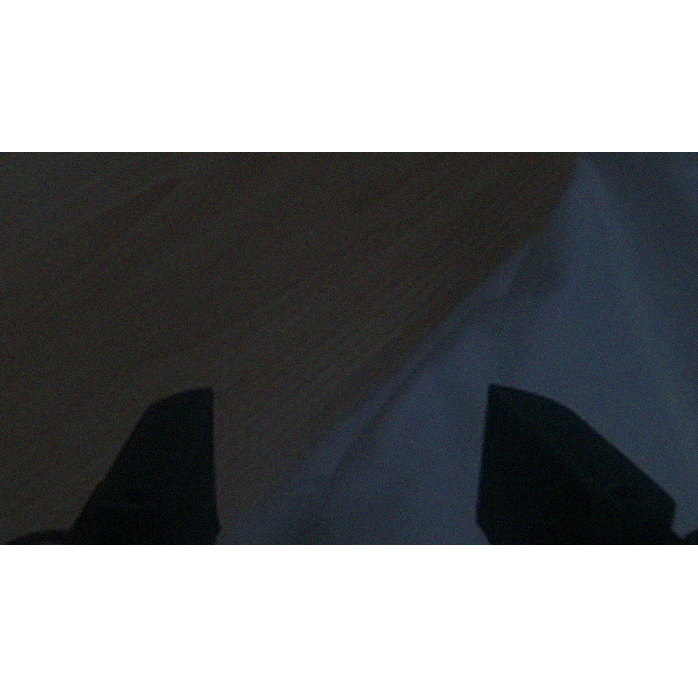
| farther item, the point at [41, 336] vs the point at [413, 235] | point at [413, 235] |
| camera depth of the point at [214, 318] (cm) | 20.0 |
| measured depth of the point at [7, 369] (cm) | 18.1 |
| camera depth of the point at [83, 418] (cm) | 17.5 |
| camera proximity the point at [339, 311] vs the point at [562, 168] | point at [339, 311] |
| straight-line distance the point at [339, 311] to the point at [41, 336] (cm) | 9.0 |
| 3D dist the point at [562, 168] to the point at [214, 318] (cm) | 14.2 |
